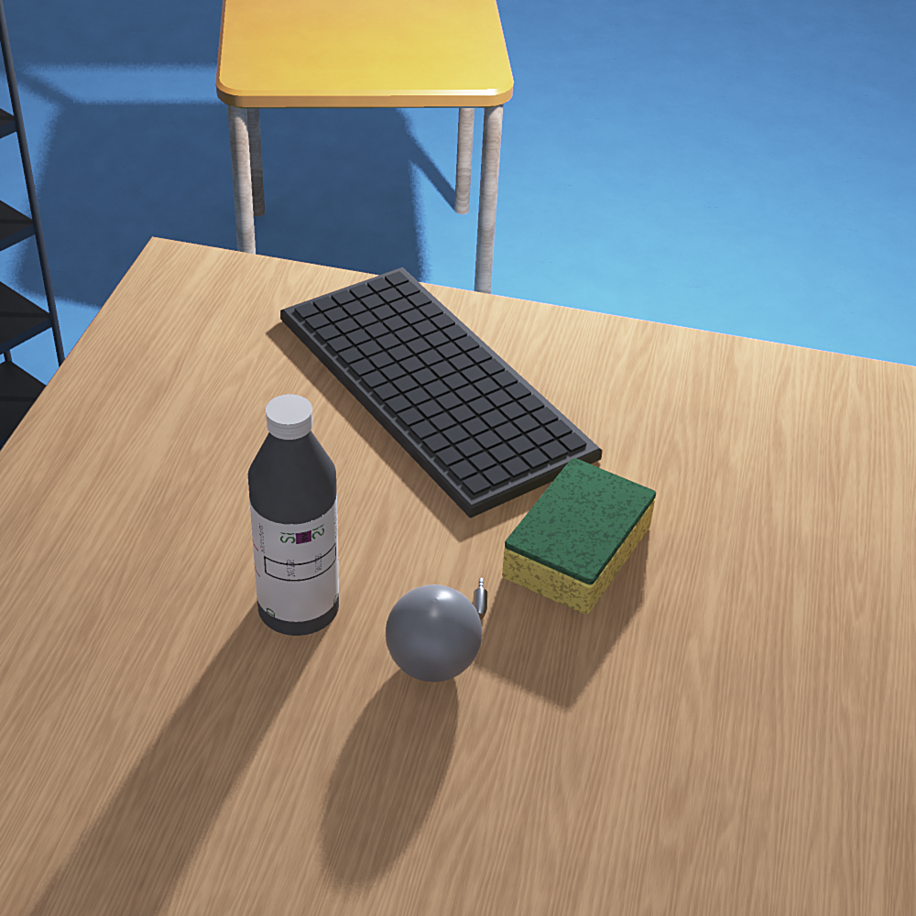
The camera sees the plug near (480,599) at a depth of 42.4 inches.
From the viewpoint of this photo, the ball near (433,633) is 38.9 inches away.
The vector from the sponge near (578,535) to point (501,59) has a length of 52.5 inches.
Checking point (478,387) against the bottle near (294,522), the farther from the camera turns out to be point (478,387).
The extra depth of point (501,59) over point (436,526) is 43.3 inches.
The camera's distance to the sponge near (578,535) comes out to 43.0 inches.
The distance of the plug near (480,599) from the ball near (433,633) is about 3.8 inches.
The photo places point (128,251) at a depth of 103.7 inches.
